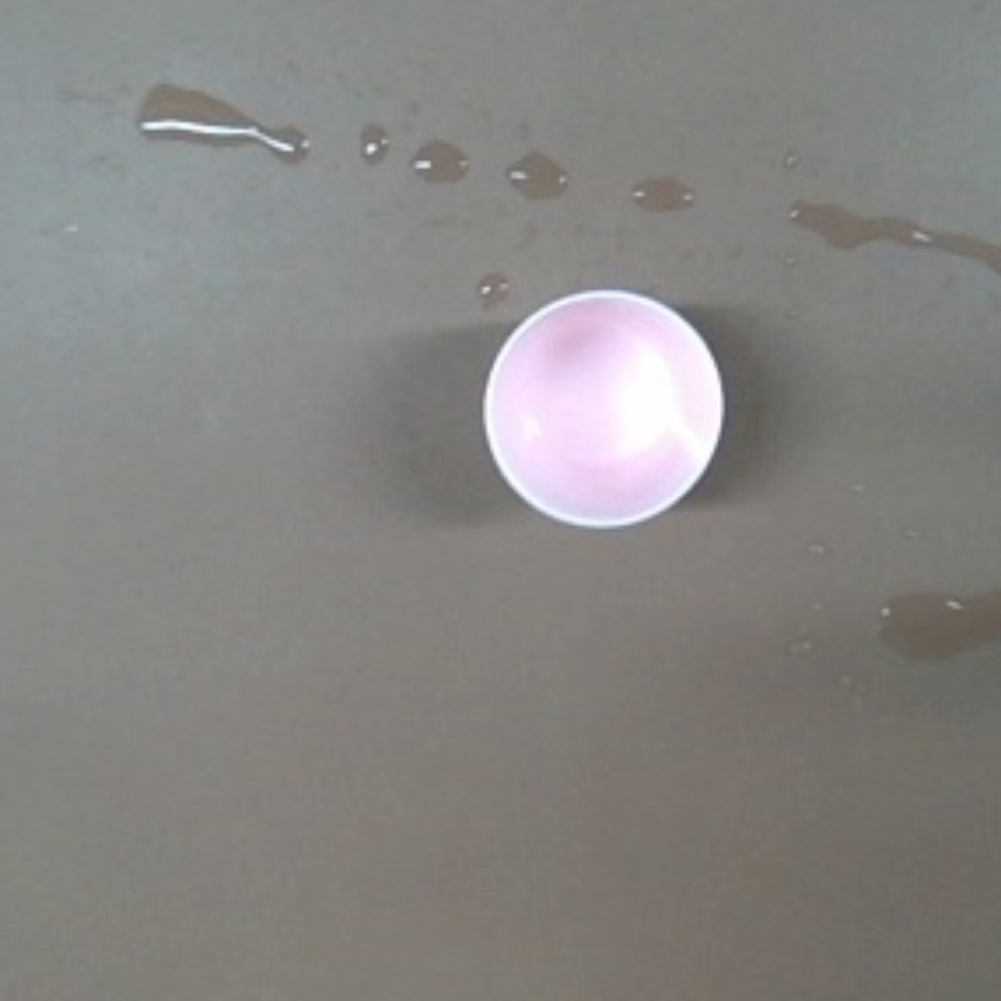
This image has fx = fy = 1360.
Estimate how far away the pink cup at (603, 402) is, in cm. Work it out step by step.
Actual span ≈ 8.0 cm
Edge pixels: (603, 292), (603, 526)
Span in the image = 526 - 292 = 234 px
Distance = focal length · actual span / span in the image = 1360 · 8.0 / 234 = 46.5 cm
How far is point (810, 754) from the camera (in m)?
0.552
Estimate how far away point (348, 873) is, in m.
0.576
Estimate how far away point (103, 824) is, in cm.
57.7
